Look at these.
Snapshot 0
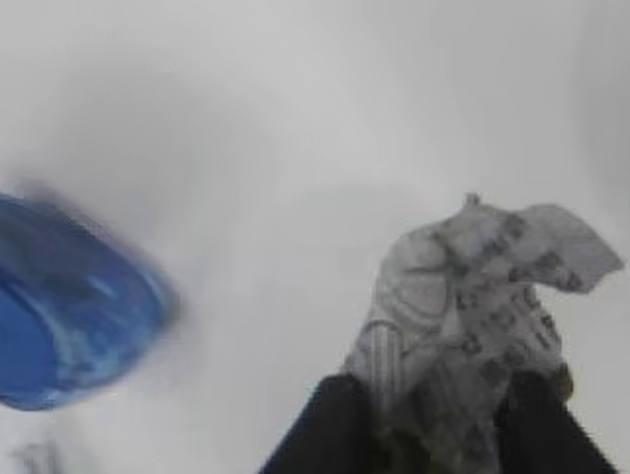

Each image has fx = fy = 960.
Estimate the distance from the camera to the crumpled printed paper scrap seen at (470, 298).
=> 10.9 centimeters
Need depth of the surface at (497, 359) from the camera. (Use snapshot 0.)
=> 10.4 centimeters
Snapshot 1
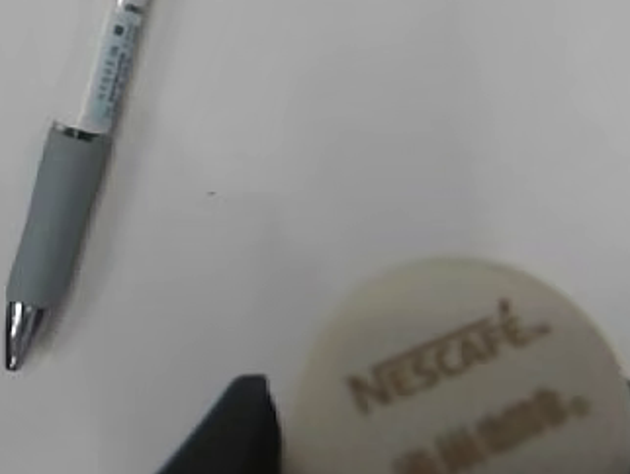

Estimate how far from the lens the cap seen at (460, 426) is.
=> 8.3 centimeters
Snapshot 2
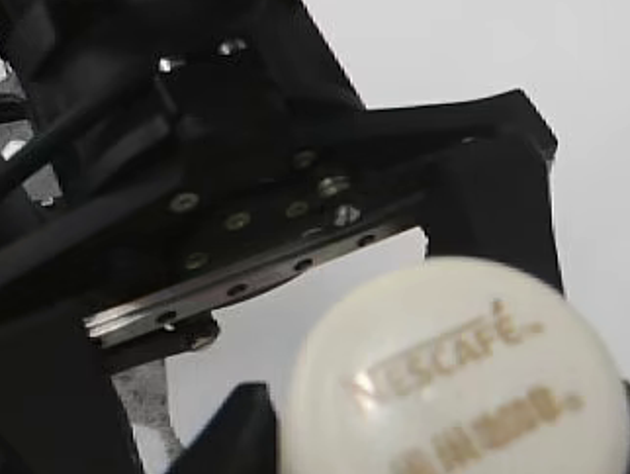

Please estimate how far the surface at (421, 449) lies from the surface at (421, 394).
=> 0.5 centimeters
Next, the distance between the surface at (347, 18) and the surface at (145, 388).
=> 31.4 centimeters
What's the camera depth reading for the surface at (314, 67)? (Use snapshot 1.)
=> 21.9 centimeters
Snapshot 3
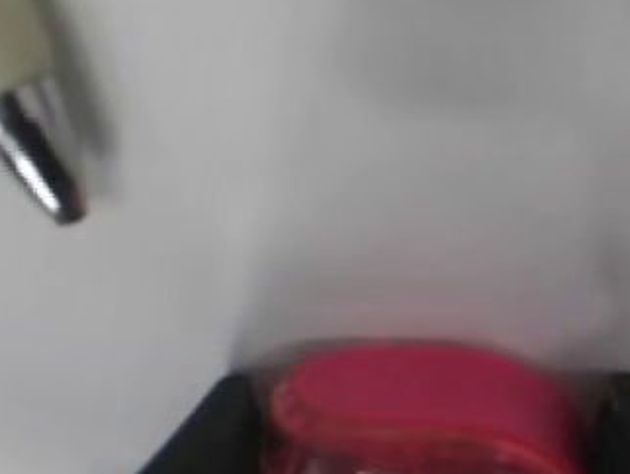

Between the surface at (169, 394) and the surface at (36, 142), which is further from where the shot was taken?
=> the surface at (169, 394)
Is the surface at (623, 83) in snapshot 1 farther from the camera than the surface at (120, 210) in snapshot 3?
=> yes
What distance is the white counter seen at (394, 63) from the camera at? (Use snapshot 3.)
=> 10.2 centimeters
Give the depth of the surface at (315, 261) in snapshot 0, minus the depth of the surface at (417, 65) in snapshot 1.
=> -3.3 centimeters
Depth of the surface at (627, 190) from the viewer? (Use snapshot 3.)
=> 10.4 centimeters
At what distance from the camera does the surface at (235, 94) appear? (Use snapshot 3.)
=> 10.7 centimeters
